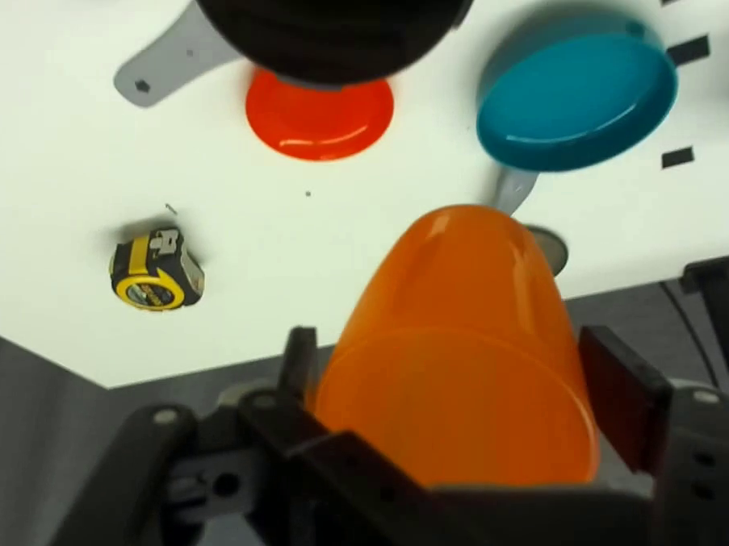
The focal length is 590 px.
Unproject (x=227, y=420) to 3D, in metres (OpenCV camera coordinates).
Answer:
(-0.028, 0.030, 0.117)

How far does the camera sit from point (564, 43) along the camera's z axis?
12.90 inches

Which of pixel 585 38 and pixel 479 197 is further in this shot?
pixel 479 197

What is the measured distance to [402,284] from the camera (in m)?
0.161

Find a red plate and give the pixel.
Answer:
(318, 119)

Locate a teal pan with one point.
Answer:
[575, 97]

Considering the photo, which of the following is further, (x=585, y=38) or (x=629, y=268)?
(x=629, y=268)

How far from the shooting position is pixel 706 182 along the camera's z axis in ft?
1.585

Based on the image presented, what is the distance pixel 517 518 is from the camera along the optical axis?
0.297 feet

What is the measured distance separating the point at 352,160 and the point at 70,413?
1.244 metres

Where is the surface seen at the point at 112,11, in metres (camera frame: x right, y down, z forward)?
(-0.146, -0.151, 0.336)

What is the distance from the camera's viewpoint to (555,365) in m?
0.142

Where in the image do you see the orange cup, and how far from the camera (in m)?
(458, 268), 0.161 m

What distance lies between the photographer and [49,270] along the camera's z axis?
22.44 inches

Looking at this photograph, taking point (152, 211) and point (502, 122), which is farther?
point (152, 211)

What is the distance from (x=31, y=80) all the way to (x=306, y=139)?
0.183 meters

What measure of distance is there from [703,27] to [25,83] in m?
0.421

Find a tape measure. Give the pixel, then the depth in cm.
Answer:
(158, 269), 48.4 cm

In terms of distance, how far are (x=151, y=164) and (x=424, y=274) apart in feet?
1.135

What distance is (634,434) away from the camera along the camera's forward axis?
0.137 m

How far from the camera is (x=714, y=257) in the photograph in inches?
22.81
